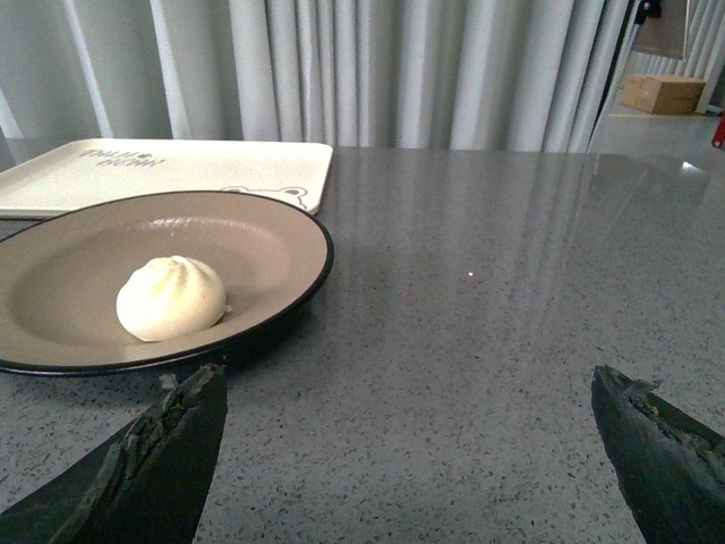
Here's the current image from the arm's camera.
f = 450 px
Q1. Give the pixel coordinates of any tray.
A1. (170, 170)

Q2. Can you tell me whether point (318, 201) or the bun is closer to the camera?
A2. The bun.

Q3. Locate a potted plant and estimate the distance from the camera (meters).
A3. Not in view.

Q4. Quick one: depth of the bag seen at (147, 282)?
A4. Can't see any bag.

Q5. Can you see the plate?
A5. Yes.

